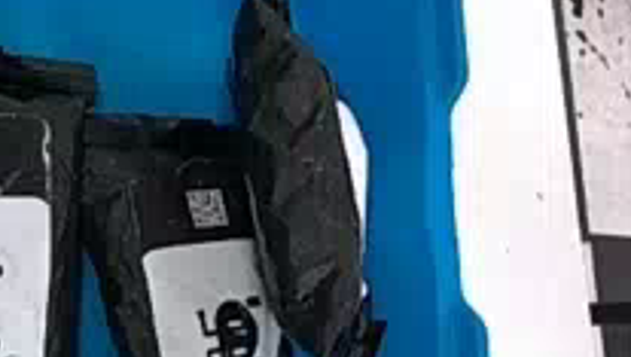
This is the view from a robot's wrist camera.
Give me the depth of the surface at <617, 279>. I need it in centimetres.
180.2cm.
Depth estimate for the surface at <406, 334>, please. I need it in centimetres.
25.0cm.
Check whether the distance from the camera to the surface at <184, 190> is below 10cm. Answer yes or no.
No.
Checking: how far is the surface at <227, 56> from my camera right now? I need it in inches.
11.4in.
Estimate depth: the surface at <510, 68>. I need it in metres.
0.422m.
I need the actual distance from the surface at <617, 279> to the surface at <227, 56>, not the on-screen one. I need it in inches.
68.4in.
